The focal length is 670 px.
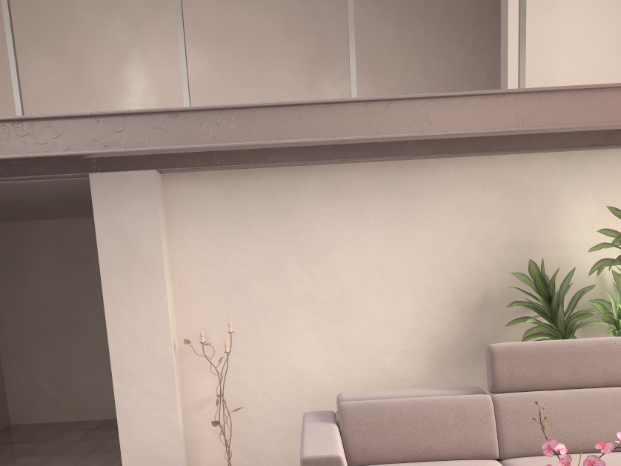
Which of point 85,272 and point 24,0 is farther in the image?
point 85,272

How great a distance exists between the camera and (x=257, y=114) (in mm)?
3767

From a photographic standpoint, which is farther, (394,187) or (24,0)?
(24,0)

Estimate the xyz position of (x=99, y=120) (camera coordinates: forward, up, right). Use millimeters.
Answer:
(3770, 558, -1093)

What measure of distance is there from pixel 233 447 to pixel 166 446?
45 centimetres

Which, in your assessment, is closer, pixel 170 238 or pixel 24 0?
pixel 170 238

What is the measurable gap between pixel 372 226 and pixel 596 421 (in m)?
1.85

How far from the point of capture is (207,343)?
4319mm

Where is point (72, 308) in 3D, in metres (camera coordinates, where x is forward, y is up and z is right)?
(6.82, -0.75, -2.40)

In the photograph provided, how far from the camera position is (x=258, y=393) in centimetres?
438

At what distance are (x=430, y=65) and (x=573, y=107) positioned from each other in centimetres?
271

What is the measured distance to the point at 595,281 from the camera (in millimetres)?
4408

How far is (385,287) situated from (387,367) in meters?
0.52

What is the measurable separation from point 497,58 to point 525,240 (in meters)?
2.43

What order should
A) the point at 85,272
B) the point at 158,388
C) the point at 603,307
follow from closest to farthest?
the point at 603,307, the point at 158,388, the point at 85,272

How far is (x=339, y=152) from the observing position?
4451 millimetres

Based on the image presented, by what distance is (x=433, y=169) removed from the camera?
446 cm

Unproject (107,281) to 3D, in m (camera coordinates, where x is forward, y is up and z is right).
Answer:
(4.24, -0.30, -1.26)

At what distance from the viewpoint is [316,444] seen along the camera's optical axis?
9.67 ft

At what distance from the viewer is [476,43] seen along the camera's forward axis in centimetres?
635

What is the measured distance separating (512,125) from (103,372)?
479cm

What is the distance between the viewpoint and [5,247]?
6.86 m

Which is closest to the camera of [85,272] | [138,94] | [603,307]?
[603,307]
